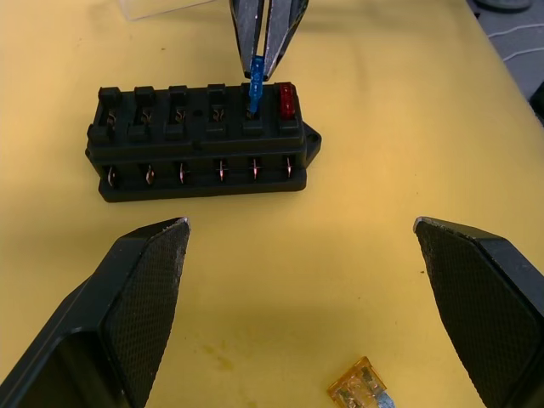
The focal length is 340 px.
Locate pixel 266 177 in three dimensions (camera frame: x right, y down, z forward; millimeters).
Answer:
(-3, -12, 152)

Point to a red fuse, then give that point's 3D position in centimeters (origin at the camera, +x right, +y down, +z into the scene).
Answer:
[287, 98], at (0.7, -4.6, 14.7)

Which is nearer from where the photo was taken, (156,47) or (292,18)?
(292,18)

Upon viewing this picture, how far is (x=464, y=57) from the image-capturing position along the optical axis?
0.707 feet

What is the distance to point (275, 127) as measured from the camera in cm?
14.3

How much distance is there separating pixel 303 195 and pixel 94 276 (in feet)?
0.364

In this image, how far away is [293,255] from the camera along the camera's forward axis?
0.146 meters

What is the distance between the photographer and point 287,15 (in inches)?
5.36

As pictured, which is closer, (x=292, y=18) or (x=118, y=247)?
(x=118, y=247)

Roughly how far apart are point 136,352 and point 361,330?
0.090 meters

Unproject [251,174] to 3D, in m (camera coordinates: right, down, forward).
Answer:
(-0.010, -0.013, 0.152)

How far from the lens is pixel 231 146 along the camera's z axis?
141mm

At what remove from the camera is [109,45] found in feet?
0.725

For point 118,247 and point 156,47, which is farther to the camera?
point 156,47

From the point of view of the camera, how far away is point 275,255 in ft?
0.482

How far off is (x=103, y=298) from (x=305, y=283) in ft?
0.302

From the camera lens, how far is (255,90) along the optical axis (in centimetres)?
13.8

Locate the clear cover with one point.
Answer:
(157, 8)

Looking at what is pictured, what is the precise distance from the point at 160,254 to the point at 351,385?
0.085 m
